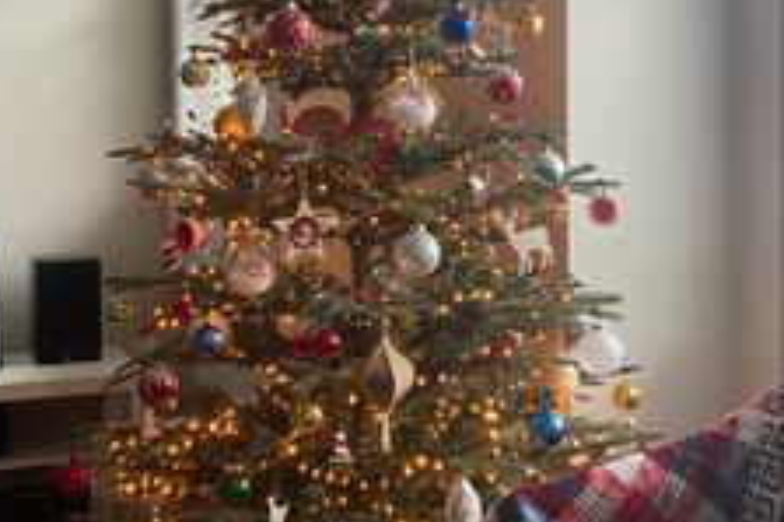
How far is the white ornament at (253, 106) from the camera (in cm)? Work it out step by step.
Endpoints: (246, 74), (258, 136)
Physical size: about 10.7 cm
Size in the image = sqrt((258 - 246)^2 + (136 - 74)^2) = 63 px
Focal length: about 1170 px
Distance = focal length * physical size / size in the image = 1170 * 10.7 / 63 = 198.7 cm
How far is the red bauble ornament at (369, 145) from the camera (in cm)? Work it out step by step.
Endpoints: (375, 118), (375, 175)
Physical size: about 10.0 cm
Size in the image = 175 - 118 = 57 px
Distance = focal length * physical size / size in the image = 1170 * 10.0 / 57 = 205.3 cm
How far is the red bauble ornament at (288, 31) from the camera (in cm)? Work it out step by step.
Endpoints: (291, 3), (291, 53)
Physical size: about 8.4 cm
Size in the image = 53 - 3 = 50 px
Distance = focal length * physical size / size in the image = 1170 * 8.4 / 50 = 196.6 cm
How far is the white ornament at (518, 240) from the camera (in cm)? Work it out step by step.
Endpoints: (494, 210), (531, 273)
Physical size: about 13.2 cm
Size in the image = sqrt((531 - 494)^2 + (273 - 210)^2) = 73 px
Distance = focal length * physical size / size in the image = 1170 * 13.2 / 73 = 211.6 cm
